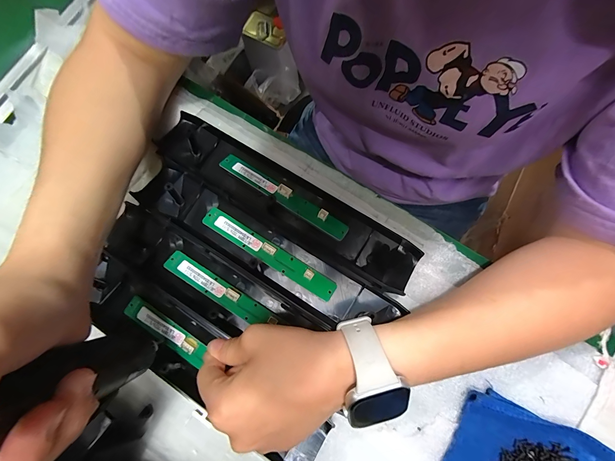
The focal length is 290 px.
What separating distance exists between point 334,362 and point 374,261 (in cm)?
11.3

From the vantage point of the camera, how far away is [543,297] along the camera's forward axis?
0.653 feet

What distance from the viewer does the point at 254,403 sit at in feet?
0.56

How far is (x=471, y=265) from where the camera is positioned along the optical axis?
0.27 m

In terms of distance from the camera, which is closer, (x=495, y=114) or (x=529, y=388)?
(x=495, y=114)

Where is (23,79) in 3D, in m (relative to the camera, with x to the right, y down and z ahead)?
(-0.322, -0.171, 0.328)

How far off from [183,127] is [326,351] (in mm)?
262

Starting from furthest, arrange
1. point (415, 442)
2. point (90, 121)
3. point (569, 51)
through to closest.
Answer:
1. point (415, 442)
2. point (90, 121)
3. point (569, 51)

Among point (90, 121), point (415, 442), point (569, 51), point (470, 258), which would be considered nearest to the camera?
point (569, 51)

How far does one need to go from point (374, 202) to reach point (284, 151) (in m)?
0.11

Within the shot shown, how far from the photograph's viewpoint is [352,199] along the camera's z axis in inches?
11.26

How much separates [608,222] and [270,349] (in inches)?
9.66

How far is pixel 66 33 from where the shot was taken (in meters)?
0.33

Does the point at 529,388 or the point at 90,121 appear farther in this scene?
the point at 529,388

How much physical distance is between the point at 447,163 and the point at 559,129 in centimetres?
10.3

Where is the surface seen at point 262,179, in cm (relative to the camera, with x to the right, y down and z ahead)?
(-4.4, -5.0, 27.9)

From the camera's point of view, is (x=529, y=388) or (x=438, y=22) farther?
(x=529, y=388)

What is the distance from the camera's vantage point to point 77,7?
0.34 metres

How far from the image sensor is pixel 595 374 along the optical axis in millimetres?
246

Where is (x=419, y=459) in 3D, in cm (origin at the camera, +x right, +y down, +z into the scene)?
(9.2, 18.8, 23.6)

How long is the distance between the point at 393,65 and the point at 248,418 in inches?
10.54

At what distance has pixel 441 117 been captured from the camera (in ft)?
0.78

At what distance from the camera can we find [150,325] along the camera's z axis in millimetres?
259
